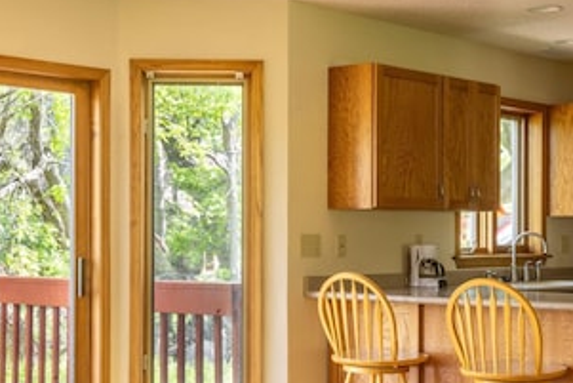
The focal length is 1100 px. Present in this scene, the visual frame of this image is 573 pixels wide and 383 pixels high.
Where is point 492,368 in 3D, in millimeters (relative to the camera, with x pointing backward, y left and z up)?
(-4567, -862, -742)

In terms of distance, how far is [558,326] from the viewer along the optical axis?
4.72 m

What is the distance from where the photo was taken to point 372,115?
5565 millimetres

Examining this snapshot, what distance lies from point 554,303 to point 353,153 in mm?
1429

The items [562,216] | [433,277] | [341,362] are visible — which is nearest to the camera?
[341,362]

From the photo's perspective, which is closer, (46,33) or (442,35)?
(46,33)

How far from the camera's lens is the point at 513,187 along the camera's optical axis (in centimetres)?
730

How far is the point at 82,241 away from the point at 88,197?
0.71 ft

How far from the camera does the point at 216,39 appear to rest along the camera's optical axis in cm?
552

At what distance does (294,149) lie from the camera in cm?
555

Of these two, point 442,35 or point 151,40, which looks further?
point 442,35

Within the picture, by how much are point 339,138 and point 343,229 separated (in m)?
0.49

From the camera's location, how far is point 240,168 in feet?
18.3

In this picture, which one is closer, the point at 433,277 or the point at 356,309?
the point at 356,309

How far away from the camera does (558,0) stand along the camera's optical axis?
5.54 meters

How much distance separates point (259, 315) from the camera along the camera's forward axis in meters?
5.48

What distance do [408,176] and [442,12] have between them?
2.92 feet

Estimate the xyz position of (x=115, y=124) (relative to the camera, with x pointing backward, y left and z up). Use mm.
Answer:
(-5417, 839, 325)

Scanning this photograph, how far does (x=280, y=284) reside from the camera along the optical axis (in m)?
5.48

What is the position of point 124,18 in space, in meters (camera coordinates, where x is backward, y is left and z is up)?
(-5.48, 0.80, 0.85)

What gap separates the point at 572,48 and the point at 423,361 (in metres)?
2.77

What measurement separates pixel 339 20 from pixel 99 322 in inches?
78.8

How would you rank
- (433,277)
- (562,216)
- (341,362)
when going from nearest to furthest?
(341,362)
(433,277)
(562,216)
